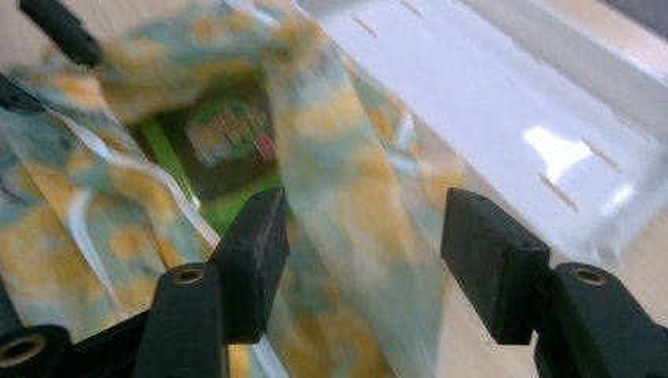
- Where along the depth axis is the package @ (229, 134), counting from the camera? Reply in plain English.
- It's about 24.0 centimeters away.
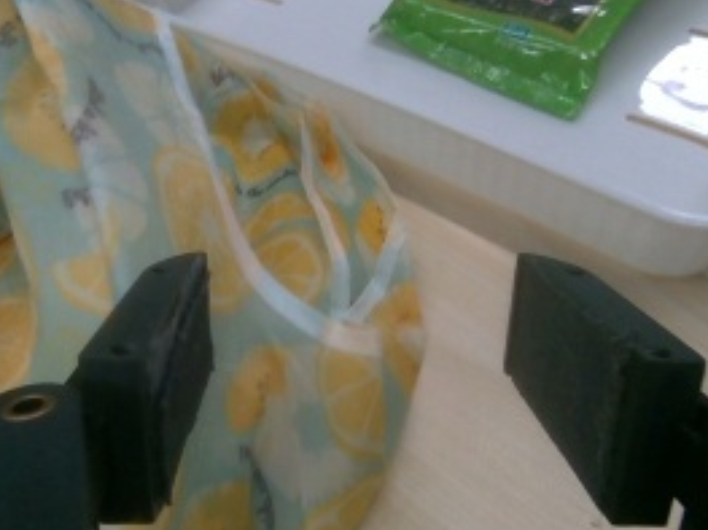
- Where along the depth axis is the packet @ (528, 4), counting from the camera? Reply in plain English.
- It's about 26.9 centimeters away.
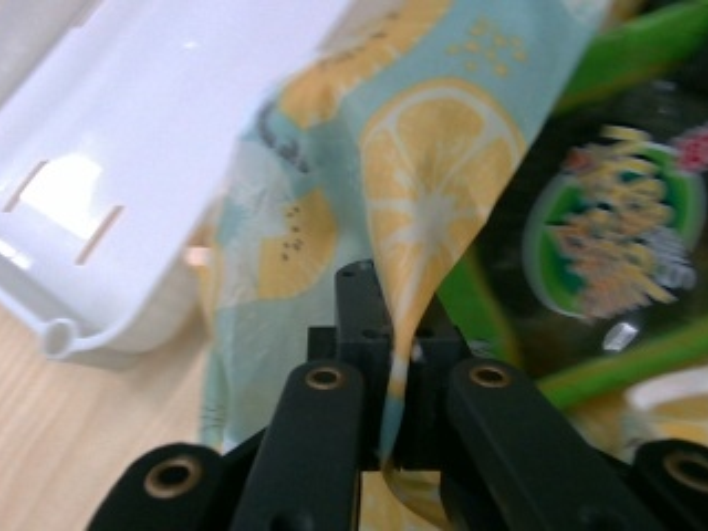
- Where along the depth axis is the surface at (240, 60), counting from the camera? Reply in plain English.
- It's about 25.5 centimeters away.
